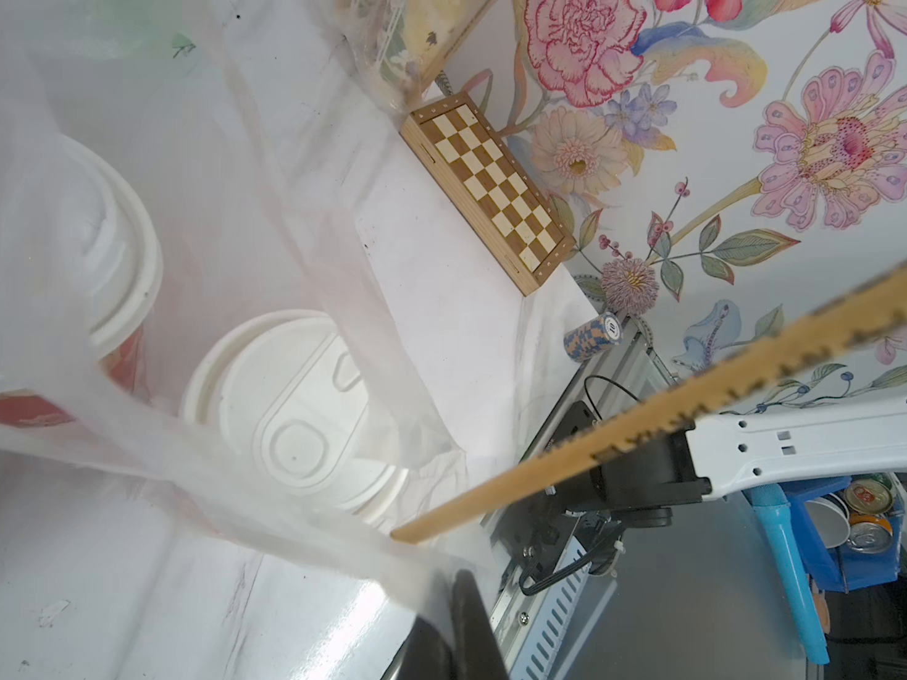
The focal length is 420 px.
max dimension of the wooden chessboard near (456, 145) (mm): 239
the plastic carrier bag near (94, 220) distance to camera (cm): 14.0
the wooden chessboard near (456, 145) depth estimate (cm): 50.2
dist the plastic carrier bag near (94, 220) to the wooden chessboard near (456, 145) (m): 0.432
